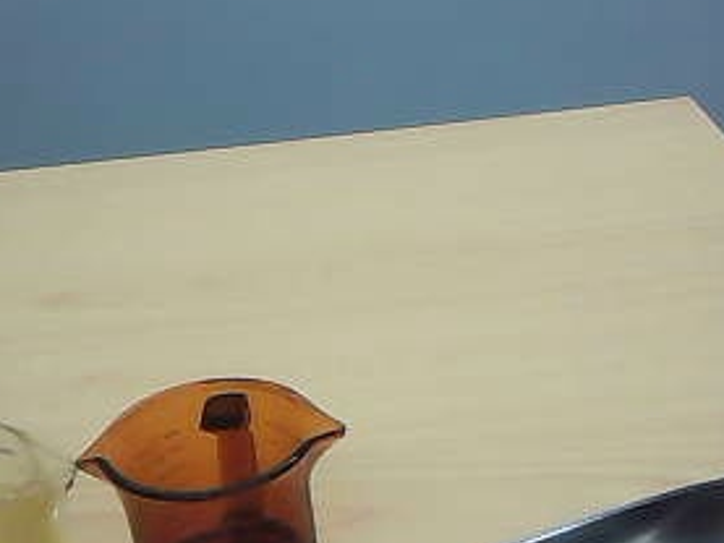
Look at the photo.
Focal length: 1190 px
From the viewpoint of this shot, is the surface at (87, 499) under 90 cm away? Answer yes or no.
Yes
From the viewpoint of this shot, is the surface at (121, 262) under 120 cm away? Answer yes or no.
Yes
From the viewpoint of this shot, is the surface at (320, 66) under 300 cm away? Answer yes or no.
Yes
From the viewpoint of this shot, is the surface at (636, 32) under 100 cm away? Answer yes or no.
No
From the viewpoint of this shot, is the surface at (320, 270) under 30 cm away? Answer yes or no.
No
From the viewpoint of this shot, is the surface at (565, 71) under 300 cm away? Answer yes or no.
Yes
